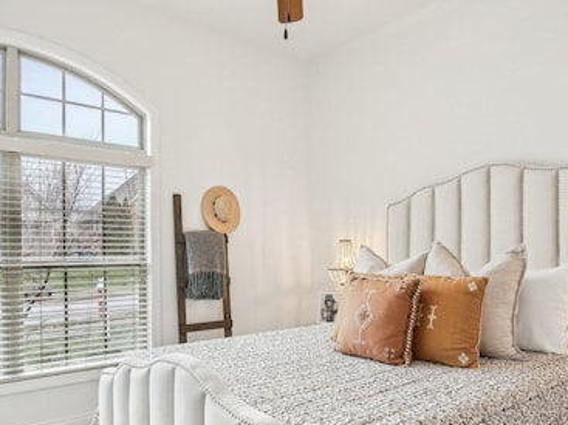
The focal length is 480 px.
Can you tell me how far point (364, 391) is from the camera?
1.57 m

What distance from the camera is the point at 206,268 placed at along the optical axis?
11.9 feet

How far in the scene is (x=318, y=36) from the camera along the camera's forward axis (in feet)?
13.4

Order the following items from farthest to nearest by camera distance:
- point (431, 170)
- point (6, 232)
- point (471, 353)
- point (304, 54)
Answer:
point (304, 54)
point (431, 170)
point (6, 232)
point (471, 353)

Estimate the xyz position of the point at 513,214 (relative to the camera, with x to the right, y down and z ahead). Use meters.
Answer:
(1.37, 0.01, 2.89)

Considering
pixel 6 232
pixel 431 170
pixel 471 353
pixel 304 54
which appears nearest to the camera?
pixel 471 353

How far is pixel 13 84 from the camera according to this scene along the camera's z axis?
10.0 feet

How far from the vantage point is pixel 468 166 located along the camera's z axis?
3.29 metres

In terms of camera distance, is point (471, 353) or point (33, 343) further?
point (33, 343)

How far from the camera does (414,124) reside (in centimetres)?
367

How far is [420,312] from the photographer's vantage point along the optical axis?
6.81 ft

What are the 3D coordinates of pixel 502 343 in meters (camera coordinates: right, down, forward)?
(0.95, 0.58, 2.08)

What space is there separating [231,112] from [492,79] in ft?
6.52

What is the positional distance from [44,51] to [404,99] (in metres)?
2.53

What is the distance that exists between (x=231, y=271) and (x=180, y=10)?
2.01 meters

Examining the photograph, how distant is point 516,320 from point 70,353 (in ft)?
8.83

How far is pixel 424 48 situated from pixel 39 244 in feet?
9.85

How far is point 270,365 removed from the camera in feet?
6.38

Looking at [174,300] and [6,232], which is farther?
[174,300]

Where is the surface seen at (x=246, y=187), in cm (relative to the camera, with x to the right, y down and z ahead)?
(-31, -20, 410)

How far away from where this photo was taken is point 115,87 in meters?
3.43

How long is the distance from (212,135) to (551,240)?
99.5 inches

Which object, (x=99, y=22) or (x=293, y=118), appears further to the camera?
(x=293, y=118)
